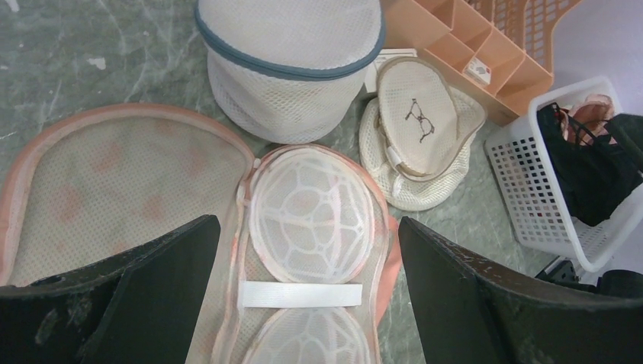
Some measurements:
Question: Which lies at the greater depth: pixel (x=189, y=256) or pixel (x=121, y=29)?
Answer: Of pixel (x=189, y=256) and pixel (x=121, y=29), the more distant from the viewpoint is pixel (x=121, y=29).

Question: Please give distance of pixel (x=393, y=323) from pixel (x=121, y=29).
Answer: A string stretched from pixel (x=393, y=323) to pixel (x=121, y=29) would measure 42.7 cm.

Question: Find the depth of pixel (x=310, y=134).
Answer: Pixel (x=310, y=134) has a depth from the camera of 33.7 cm.

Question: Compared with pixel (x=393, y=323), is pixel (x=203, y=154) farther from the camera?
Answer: Nope.

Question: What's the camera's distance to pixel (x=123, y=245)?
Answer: Relative to the camera, pixel (x=123, y=245) sits at a depth of 27.3 cm.

